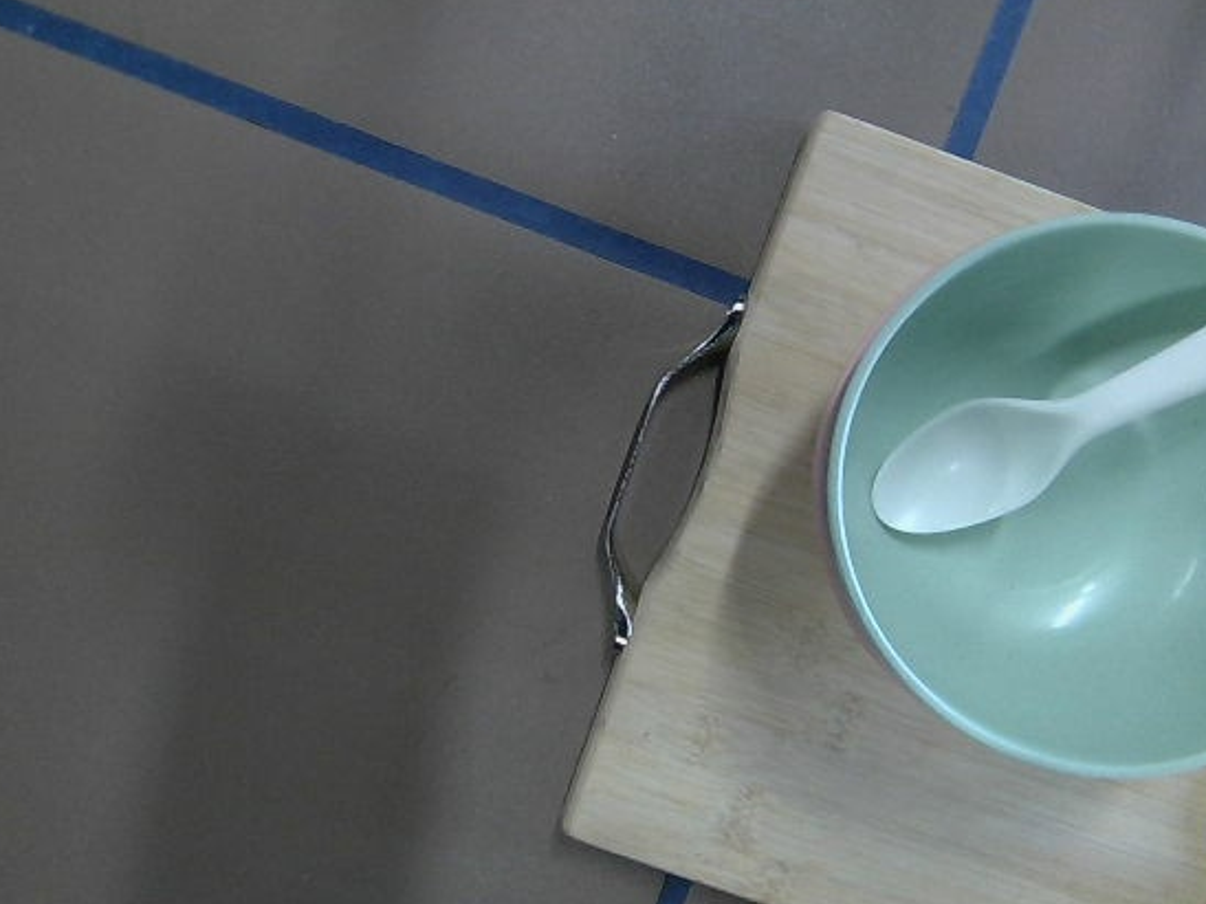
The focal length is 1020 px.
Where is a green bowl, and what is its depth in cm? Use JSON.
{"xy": [1110, 632], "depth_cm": 28.5}
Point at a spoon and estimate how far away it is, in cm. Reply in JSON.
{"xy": [982, 460], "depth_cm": 28.1}
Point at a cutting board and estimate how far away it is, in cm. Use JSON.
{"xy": [762, 764], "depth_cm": 31.7}
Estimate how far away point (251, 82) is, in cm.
31.7
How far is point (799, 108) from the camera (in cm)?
32.2
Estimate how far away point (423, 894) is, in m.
0.324
